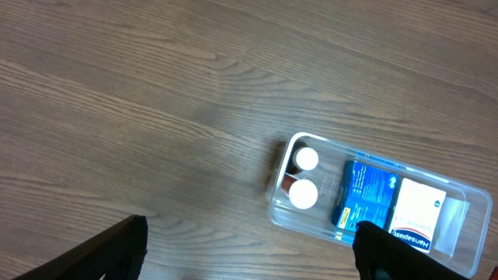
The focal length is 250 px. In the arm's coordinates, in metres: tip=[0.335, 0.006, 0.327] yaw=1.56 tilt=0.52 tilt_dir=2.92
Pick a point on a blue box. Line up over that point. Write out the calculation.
Blue box: at (369, 183)
Where the gripper would land: (225, 170)
Gap right in the picture ≈ 0.233 m
Gap up in the picture ≈ -0.020 m
Picture right, in the arm's axes = (cos(yaw), sin(yaw)) = (cos(1.56), sin(1.56)) = (0.011, 1.000)
Picture up, in the arm's axes = (-sin(yaw), cos(yaw)) = (-1.000, 0.011)
Move = gap right × picture right + gap up × picture up = 0.233 × (0.011, 1.000) + (-0.020) × (-1.000, 0.011) = (0.023, 0.233) m
New position = tip + move = (0.335, 0.006) + (0.023, 0.233) = (0.358, 0.239) m
Distance to move = √(0.023² + 0.233²) = 0.234 m
Lined up to begin with (within 0.02 m)? 0.234 ≥ 0.02, so no
